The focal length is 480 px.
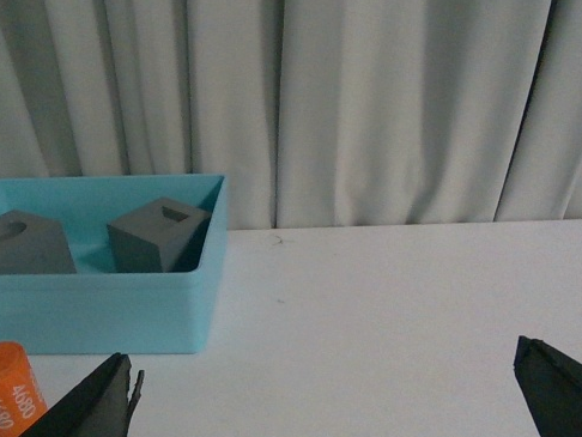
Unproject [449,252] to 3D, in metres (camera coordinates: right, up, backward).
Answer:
(0.214, -0.046, -0.654)

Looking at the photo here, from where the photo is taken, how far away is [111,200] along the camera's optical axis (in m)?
0.636

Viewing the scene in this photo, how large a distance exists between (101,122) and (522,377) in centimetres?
60.6

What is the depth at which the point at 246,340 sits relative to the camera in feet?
1.615

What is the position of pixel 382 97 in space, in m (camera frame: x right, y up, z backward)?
(0.115, 0.152, -0.620)

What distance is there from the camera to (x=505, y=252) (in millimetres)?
654

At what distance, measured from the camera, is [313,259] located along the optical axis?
0.637 metres

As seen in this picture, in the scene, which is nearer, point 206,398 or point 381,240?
point 206,398

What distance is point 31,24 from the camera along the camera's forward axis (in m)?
0.561

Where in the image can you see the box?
(62,309)

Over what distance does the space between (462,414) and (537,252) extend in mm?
329

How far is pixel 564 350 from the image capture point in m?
0.485

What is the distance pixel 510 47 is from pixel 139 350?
0.539 meters

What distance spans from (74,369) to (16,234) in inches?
7.61

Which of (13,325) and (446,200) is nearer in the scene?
(13,325)

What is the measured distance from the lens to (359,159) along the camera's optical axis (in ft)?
2.187

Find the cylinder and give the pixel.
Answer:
(2, 392)

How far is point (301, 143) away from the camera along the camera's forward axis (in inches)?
24.75

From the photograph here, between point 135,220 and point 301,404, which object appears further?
point 135,220
